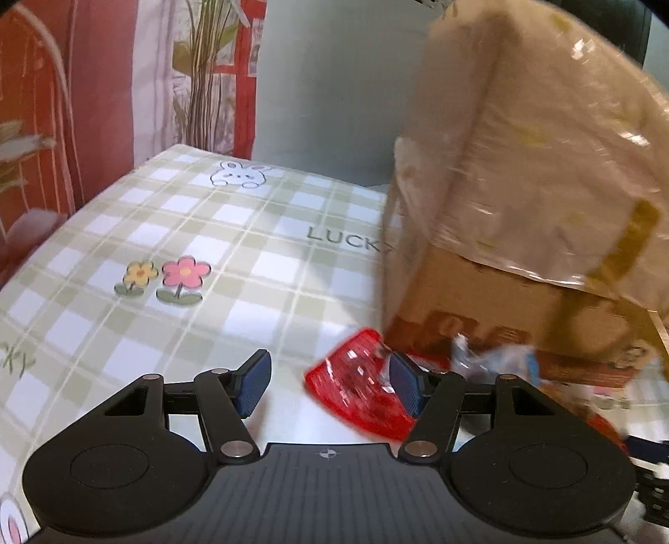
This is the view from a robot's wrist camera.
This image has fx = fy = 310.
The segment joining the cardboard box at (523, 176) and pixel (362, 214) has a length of 24 cm.
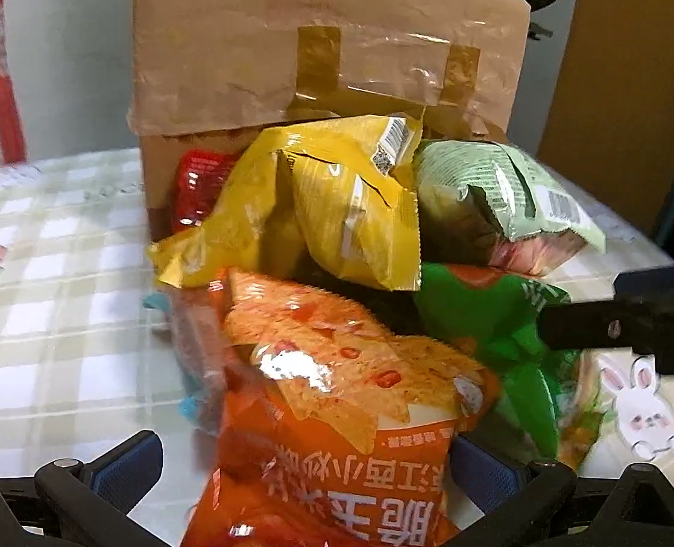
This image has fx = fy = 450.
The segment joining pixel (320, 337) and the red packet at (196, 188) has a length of 17 cm.
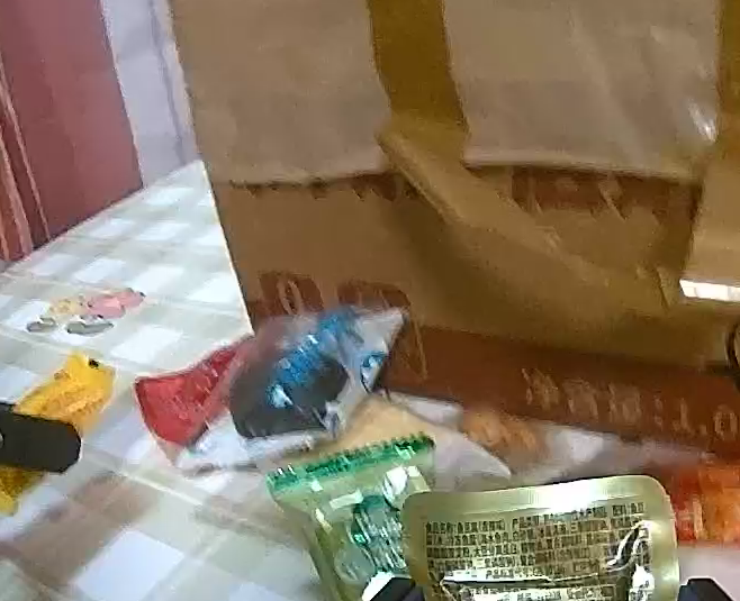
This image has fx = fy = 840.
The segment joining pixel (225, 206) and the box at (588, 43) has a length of 18 cm.
